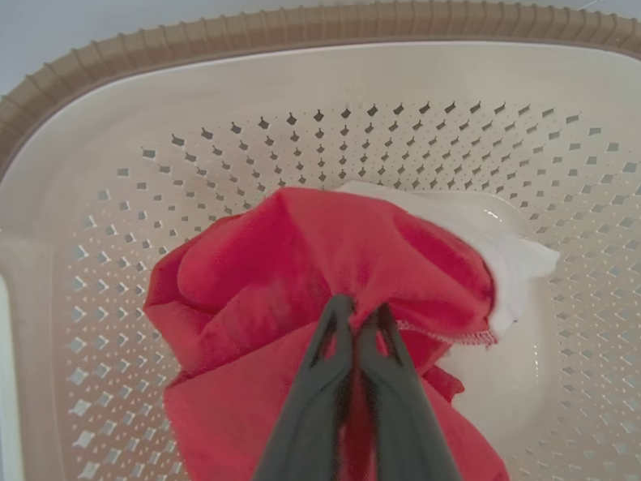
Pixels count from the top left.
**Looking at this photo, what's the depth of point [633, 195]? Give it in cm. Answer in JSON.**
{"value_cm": 15.4}

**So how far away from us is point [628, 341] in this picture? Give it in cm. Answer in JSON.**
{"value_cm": 15.8}

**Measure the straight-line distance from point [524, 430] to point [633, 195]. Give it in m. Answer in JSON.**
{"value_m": 0.132}

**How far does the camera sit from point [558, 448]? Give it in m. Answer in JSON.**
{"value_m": 0.176}

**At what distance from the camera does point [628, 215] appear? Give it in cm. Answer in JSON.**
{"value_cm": 15.6}

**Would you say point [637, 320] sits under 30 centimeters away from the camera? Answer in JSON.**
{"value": true}

